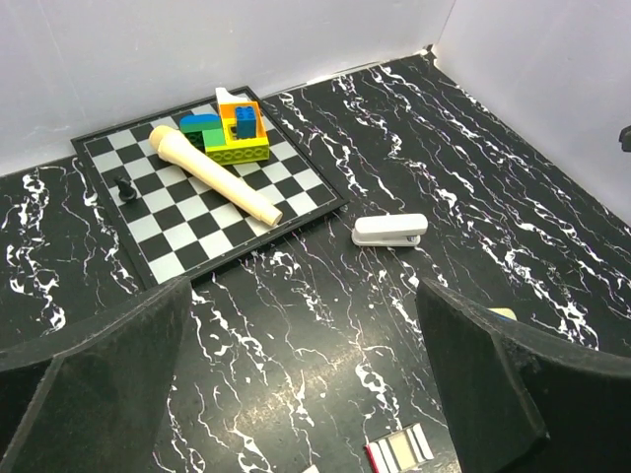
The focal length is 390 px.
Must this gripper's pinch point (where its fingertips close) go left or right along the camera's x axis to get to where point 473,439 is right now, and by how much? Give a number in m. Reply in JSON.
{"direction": "right", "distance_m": 0.045}

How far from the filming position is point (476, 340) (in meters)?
0.098

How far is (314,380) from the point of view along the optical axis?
18.32 inches

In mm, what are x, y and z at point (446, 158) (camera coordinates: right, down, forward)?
(256, -151, 714)

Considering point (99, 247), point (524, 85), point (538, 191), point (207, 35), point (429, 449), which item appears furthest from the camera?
point (524, 85)

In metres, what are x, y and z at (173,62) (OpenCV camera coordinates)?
(-0.214, -0.280, 0.606)

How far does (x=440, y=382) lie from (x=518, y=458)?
0.045 m

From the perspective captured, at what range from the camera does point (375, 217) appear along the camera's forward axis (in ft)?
1.843

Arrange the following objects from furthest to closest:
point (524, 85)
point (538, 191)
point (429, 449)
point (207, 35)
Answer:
point (524, 85) > point (538, 191) > point (207, 35) > point (429, 449)

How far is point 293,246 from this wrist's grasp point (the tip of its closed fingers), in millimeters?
417

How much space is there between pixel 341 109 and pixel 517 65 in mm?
371

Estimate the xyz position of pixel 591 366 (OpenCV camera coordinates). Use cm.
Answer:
(5.0, 2.2, 6.7)

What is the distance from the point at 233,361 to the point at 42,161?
43.8 centimetres

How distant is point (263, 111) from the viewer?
69.1 cm

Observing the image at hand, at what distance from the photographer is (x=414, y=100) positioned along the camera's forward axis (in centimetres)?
80.0

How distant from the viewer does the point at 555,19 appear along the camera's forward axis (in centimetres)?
68.5

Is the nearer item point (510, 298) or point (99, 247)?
point (99, 247)

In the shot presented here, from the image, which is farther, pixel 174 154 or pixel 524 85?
pixel 524 85

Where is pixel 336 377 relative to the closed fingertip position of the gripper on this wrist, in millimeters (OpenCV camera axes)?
(37, 151, 322)

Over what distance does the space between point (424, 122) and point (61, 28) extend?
2.008 feet

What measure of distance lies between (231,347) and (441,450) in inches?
10.77

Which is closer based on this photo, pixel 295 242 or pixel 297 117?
pixel 295 242

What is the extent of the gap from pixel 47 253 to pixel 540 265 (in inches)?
28.42

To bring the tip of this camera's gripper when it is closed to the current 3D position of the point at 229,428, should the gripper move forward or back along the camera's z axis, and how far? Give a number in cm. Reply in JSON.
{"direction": "forward", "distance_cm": 27.6}

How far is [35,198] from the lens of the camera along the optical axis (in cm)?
55.5

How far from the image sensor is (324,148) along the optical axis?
68.7 centimetres

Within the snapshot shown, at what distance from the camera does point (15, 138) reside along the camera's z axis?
559mm
